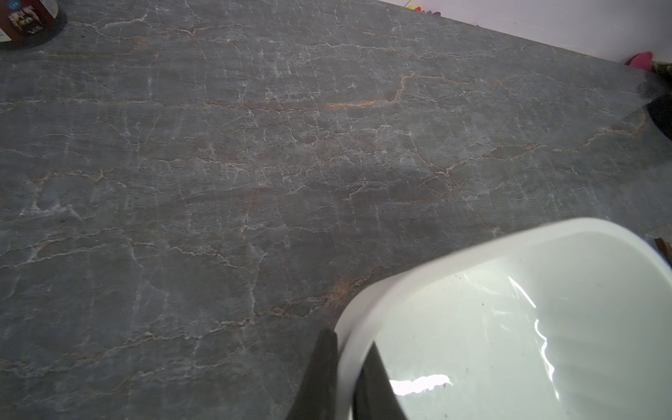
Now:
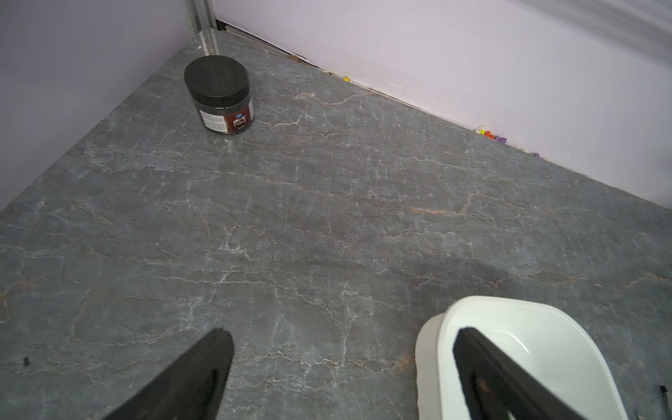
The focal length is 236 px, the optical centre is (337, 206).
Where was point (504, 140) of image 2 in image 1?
[438, 14]
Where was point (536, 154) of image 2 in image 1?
[475, 25]
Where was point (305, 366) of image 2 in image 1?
[192, 341]
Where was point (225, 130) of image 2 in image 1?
[6, 39]
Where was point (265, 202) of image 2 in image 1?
[99, 134]
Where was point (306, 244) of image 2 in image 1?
[176, 178]
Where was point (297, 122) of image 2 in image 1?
[143, 18]
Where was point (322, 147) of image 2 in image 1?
[188, 47]
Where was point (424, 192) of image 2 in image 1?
[344, 83]
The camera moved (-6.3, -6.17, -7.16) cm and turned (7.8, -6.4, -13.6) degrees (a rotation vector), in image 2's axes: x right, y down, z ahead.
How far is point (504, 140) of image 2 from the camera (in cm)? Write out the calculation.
Same point in image 1: (438, 14)
Lens distortion: small, but non-square pixels can throw off triangulation
Estimated depth: about 43.8 cm
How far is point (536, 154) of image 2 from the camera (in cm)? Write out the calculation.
Same point in image 1: (475, 25)
Lens distortion: small, but non-square pixels can throw off triangulation
Estimated depth: about 43.9 cm
